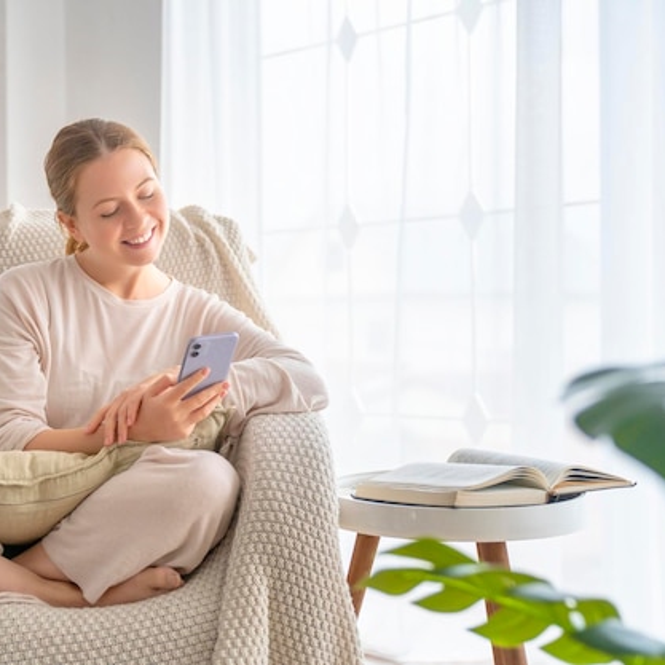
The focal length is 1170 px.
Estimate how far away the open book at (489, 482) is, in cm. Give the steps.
Opposite edges: (341, 482), (634, 482)
Real span ≈ 39.8 cm
Apparent span = 634 − 341 = 293 px
Distance from the camera = focal length × real span / apparent span = 1170 × 39.8 / 293 = 158.9 cm
